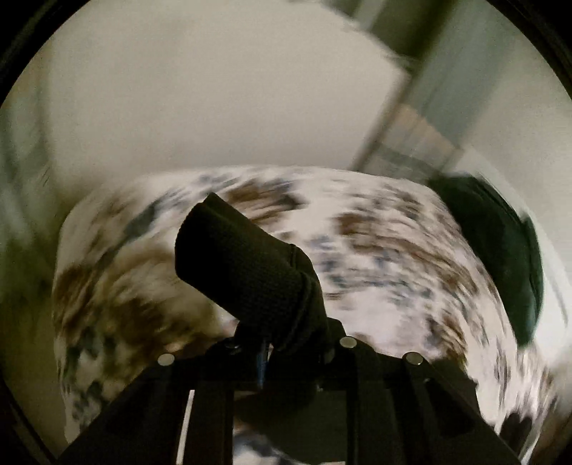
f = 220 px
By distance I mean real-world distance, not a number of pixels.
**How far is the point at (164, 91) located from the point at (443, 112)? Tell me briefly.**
The distance is about 131.7 cm.

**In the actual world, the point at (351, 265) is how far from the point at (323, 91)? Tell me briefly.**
About 63.1 cm apart.

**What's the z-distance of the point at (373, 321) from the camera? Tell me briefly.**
31.8 cm.

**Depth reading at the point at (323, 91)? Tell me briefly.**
Around 63.6 cm.

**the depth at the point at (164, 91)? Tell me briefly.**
The point at (164, 91) sits about 40.8 cm away.

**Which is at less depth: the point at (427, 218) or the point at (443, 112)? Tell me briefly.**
That's the point at (427, 218).

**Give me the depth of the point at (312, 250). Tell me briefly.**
About 37.9 cm.

